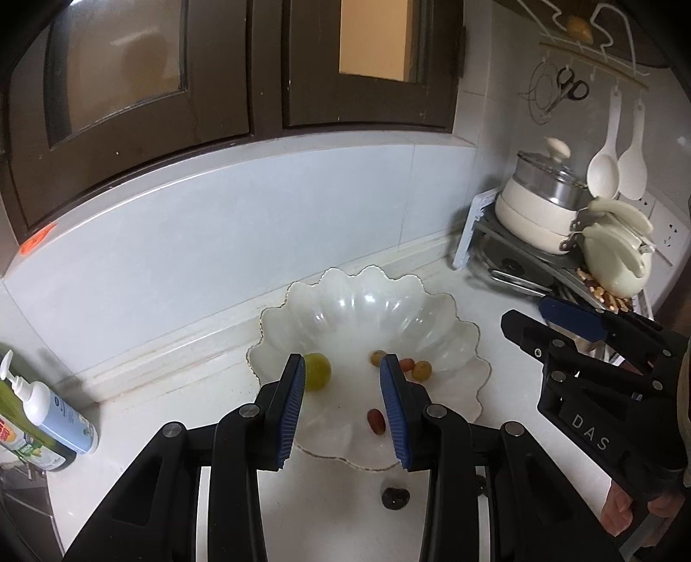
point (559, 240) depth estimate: 0.33m
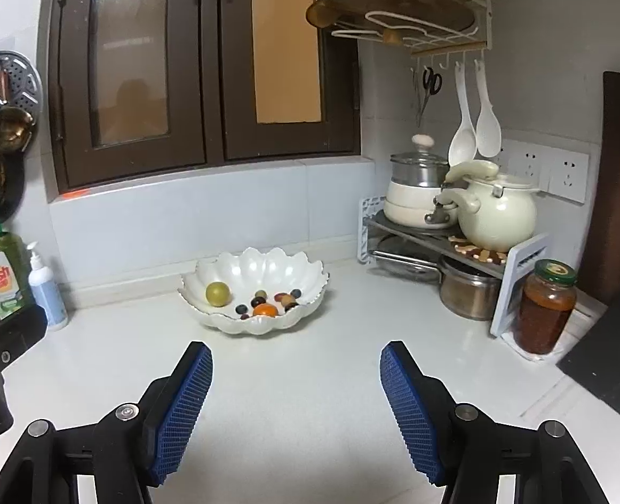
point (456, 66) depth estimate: 0.54m
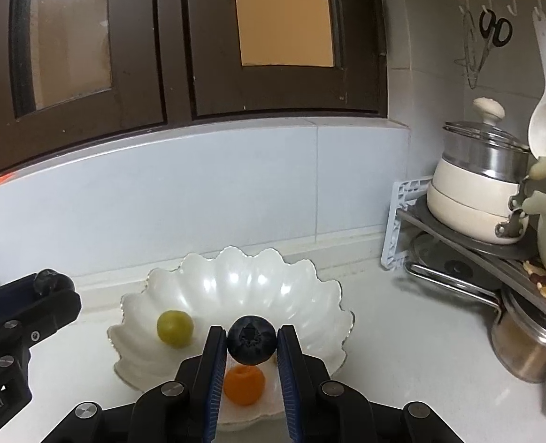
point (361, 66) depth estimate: 0.46m
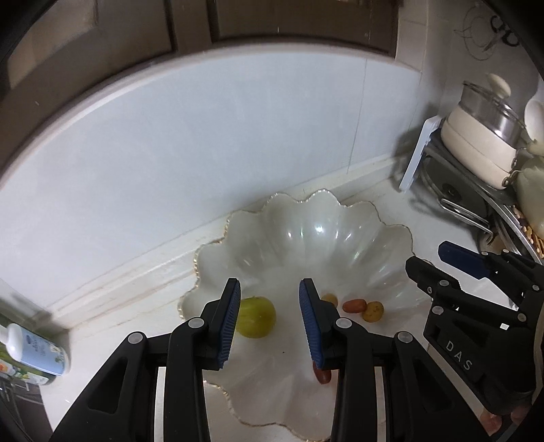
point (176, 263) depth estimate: 0.26m
